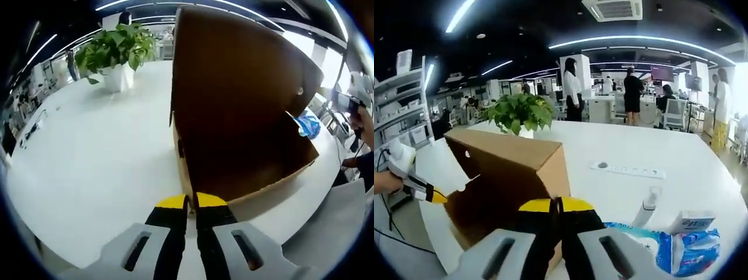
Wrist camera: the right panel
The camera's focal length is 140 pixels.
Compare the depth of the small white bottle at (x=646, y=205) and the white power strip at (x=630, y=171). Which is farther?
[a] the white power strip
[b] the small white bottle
a
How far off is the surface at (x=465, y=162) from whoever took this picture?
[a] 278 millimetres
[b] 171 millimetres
a
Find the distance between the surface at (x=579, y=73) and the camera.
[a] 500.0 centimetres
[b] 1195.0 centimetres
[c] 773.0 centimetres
a
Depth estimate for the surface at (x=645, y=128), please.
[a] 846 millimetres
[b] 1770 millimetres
a
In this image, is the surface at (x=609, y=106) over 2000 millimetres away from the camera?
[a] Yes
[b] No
a
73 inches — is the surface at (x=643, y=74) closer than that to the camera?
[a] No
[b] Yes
a
